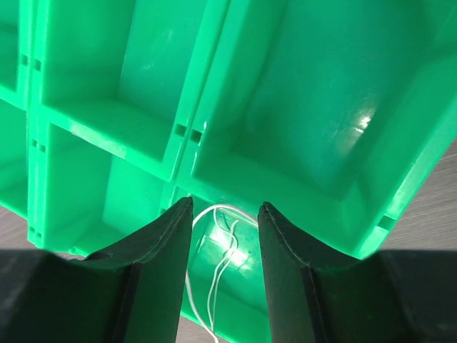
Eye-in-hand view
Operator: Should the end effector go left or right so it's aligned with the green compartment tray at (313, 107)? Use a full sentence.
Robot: The green compartment tray at (313, 107) lies to the gripper's right.
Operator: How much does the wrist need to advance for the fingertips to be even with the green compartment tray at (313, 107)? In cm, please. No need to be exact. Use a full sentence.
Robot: The remaining forward travel before the fingers are even with the green compartment tray at (313, 107) is 9 cm.
